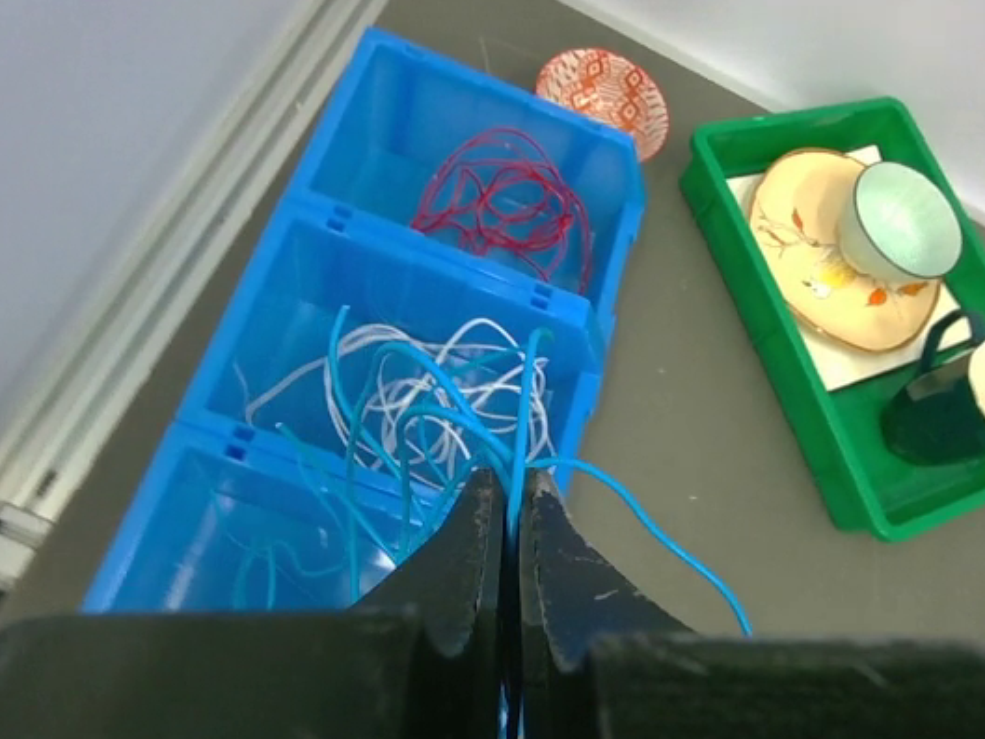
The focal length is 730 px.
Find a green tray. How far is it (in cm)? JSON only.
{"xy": [853, 484], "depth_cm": 54.5}
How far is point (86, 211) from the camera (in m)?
0.487
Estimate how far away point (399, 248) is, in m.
0.455
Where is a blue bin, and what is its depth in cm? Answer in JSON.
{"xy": [406, 103], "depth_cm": 55.1}
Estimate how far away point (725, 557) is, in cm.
56.2
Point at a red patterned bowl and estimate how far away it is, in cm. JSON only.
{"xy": [596, 84], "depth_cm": 64.1}
